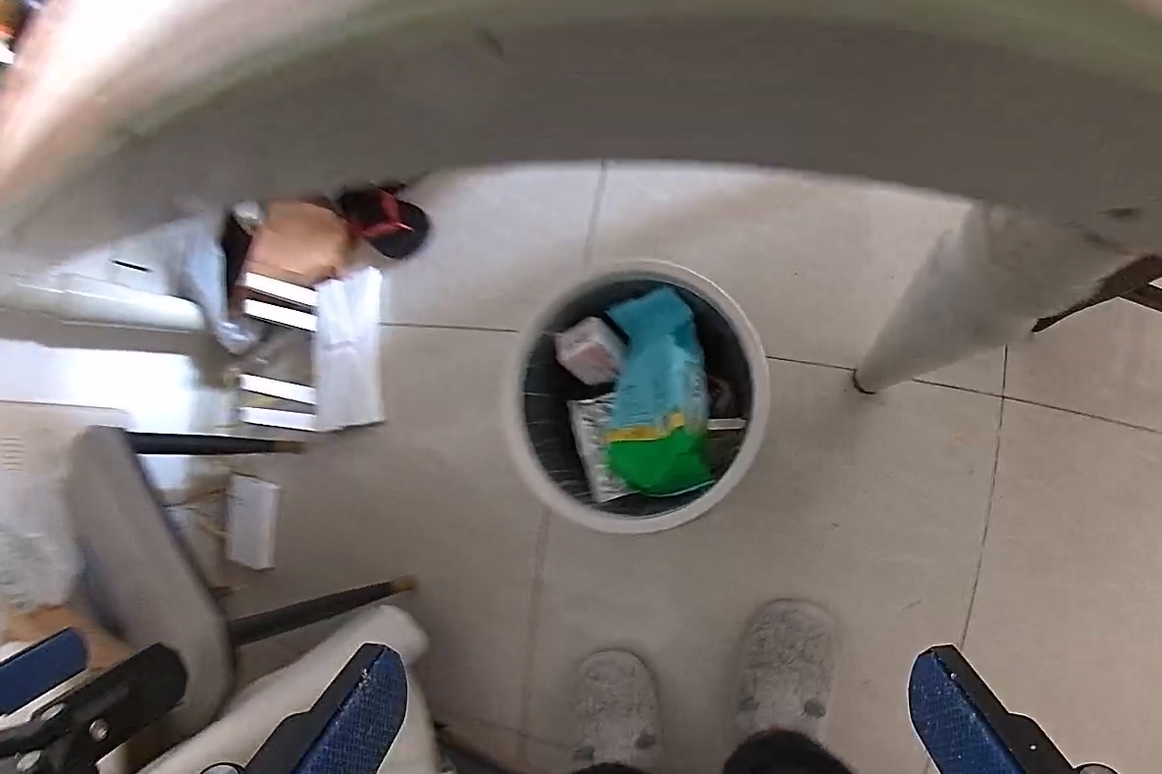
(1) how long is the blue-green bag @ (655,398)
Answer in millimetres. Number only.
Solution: 194
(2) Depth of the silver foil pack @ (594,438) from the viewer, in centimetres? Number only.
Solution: 58.8
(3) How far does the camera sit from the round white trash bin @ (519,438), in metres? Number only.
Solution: 0.553
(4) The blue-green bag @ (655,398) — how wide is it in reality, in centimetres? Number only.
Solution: 8.6
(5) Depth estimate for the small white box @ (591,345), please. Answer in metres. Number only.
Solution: 0.570
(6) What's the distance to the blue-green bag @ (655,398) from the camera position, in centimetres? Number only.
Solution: 53.8
